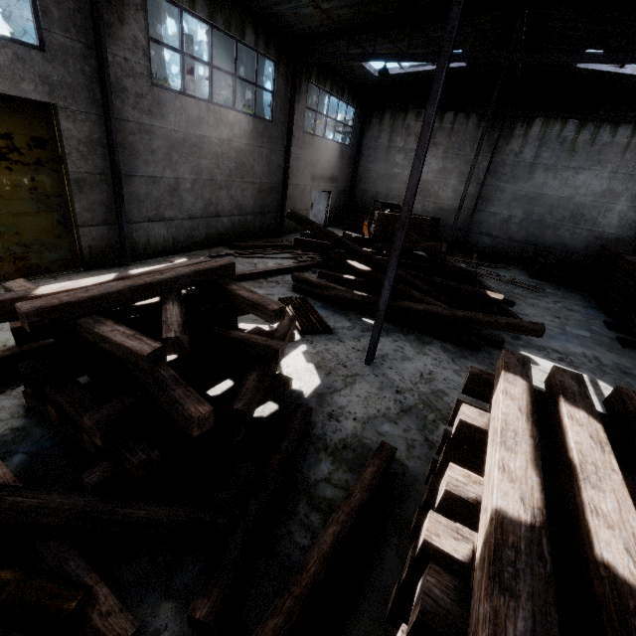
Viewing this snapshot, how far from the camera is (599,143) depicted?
50.3 ft

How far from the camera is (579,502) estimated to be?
182 centimetres

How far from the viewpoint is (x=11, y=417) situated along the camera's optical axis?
13.6ft

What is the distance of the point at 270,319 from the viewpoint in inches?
168

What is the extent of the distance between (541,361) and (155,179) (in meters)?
11.8

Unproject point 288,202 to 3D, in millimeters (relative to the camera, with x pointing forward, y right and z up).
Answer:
(16000, -1475, 5825)

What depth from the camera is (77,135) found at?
7625 mm

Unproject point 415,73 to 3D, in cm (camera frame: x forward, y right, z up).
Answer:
(1581, 487, 1218)

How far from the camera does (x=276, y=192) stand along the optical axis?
14.9 m

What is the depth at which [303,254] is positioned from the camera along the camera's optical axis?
13.1m

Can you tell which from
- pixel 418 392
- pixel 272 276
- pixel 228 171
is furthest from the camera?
pixel 228 171

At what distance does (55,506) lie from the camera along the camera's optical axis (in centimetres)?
281

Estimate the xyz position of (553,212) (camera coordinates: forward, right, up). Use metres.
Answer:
(16.97, 12.54, 5.65)

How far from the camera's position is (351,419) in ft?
16.3

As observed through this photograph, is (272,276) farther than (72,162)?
Yes

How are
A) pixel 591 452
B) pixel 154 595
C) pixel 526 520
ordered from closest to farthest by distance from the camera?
1. pixel 526 520
2. pixel 591 452
3. pixel 154 595

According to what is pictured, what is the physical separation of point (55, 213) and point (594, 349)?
14.7 metres

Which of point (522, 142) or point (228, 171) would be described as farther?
point (522, 142)

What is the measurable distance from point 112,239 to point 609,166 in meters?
21.6

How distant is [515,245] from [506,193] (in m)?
2.98

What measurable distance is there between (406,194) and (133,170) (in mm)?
8036

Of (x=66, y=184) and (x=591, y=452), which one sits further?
(x=66, y=184)

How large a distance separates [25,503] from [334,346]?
5.20 metres
